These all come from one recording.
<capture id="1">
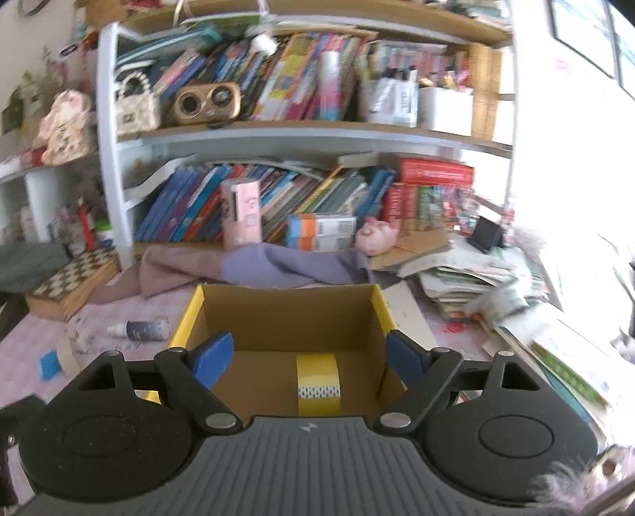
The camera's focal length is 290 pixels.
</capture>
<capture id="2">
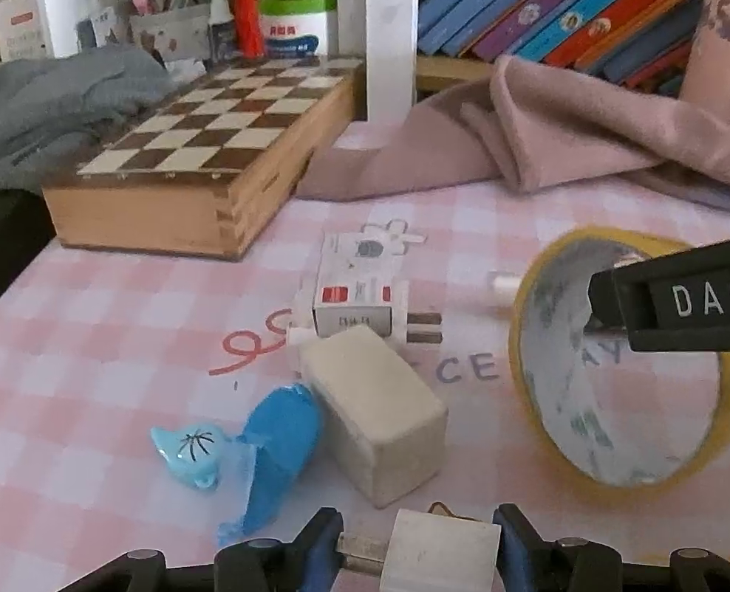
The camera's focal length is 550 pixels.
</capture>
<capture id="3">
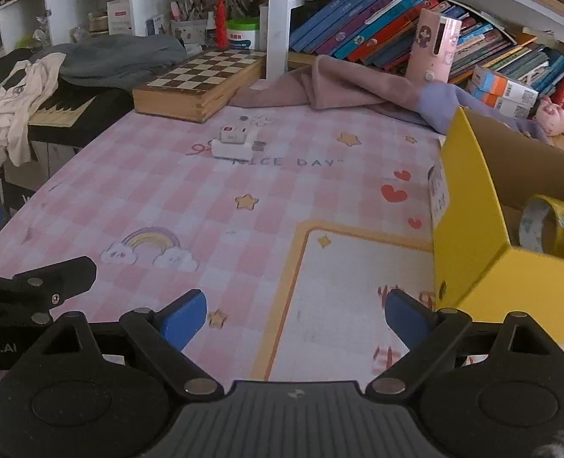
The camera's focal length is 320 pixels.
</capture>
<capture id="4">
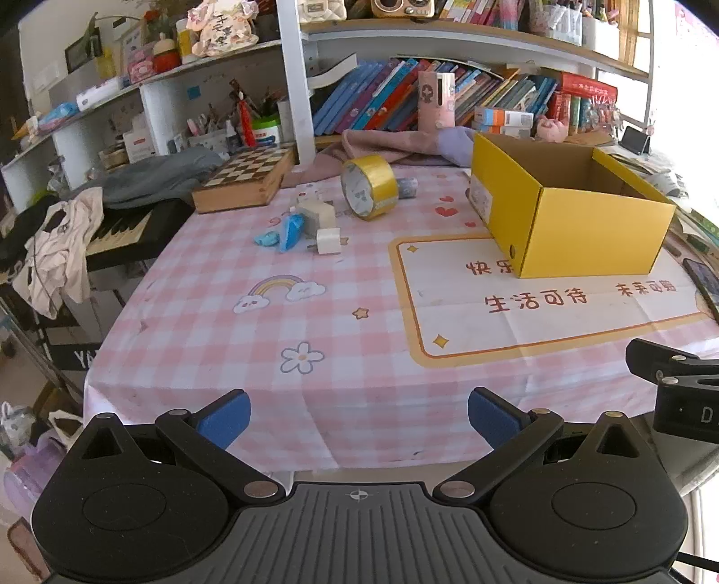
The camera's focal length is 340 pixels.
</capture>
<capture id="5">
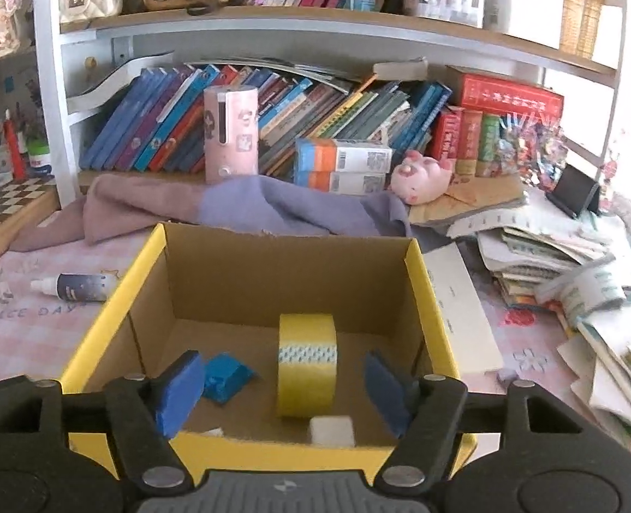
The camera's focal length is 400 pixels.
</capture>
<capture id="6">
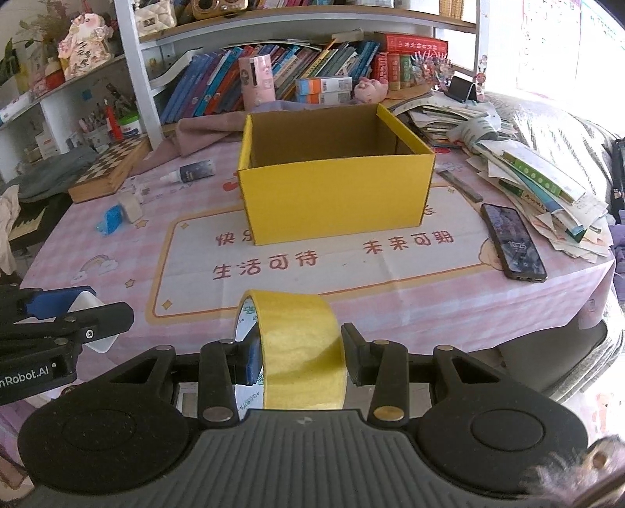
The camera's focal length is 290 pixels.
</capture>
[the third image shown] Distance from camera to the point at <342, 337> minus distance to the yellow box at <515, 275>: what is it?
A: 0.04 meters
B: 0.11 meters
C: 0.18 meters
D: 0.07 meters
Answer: D
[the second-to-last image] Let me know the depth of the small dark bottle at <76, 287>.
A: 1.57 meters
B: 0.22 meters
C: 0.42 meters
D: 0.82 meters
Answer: C
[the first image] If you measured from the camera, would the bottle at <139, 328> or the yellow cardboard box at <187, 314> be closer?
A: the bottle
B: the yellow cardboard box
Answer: B
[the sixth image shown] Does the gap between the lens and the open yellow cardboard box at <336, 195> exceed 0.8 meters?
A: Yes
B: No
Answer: B
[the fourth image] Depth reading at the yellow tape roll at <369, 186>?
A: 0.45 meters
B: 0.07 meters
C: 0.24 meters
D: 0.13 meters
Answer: A
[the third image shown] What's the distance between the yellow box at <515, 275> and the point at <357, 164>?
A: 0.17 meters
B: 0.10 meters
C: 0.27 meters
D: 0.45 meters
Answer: C
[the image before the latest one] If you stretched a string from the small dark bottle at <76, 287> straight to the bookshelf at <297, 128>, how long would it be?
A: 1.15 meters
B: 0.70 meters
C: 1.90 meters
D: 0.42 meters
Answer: D
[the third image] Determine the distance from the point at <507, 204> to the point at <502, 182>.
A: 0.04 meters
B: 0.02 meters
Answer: A
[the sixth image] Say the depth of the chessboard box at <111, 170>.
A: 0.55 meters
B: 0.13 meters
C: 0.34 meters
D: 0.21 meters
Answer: A
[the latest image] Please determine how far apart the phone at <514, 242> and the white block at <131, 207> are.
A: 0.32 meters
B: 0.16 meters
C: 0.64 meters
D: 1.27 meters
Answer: C
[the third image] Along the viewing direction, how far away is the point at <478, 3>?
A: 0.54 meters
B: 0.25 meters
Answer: A
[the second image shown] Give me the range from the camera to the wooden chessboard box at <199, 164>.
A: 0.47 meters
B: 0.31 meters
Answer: B
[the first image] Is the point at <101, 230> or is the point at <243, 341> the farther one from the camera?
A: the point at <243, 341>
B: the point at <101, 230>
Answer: B
